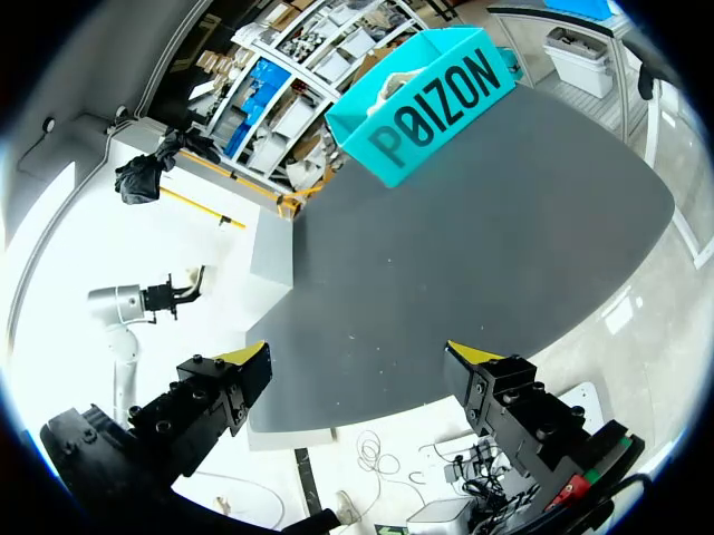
Please estimate how far pixel column 314, row 180 lies from pixel column 344, row 406. [centimeters] -> Around 252.2 centimetres.
Need the farther of pixel column 475, row 392 and pixel column 446, row 93 from the camera. -> That would be pixel column 446, row 93.
In this picture, how far from the camera is pixel column 314, row 180 (centimeters)? -> I'd say 253.4 centimetres.
How much is the distance from pixel column 485, row 336 to pixel column 205, row 103 (centimeters)? -> About 504.0 centimetres.
Camera distance of pixel column 205, row 103 (centimeters)? -> About 289.0 centimetres from the camera.
